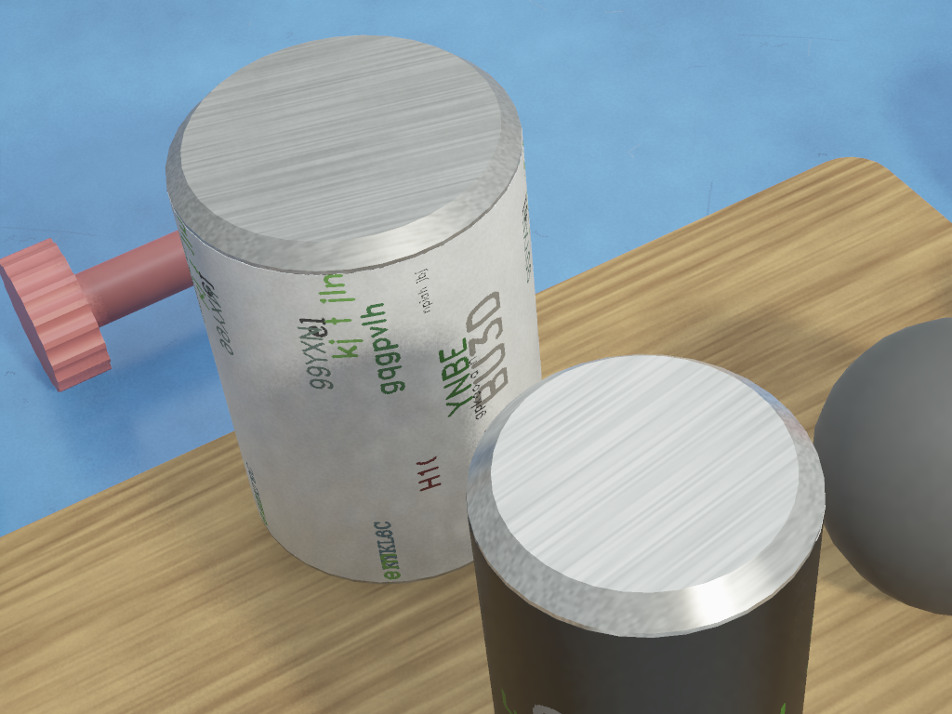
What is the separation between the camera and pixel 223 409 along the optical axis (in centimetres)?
44.7

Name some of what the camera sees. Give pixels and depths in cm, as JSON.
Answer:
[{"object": "can", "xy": [361, 290], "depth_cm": 32.8}]

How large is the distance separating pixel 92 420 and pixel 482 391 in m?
0.133

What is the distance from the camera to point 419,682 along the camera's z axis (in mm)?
384

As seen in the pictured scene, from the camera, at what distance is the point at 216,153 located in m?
0.345

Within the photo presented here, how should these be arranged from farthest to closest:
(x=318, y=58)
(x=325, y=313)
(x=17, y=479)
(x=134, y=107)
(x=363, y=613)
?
(x=134, y=107)
(x=17, y=479)
(x=363, y=613)
(x=318, y=58)
(x=325, y=313)

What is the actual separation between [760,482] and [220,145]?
151 mm

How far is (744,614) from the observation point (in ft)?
0.773

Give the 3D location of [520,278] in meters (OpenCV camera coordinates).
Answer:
(0.009, -0.017, 0.359)

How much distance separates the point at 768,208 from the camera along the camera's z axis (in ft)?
1.583

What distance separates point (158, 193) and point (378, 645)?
0.592 feet

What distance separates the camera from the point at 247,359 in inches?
13.92

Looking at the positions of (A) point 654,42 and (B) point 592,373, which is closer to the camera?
(B) point 592,373

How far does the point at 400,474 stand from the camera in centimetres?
36.9

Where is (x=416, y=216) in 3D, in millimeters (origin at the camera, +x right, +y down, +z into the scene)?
(-12, -27, 327)

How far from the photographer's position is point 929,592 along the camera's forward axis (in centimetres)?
35.5

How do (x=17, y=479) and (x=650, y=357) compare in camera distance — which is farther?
(x=17, y=479)
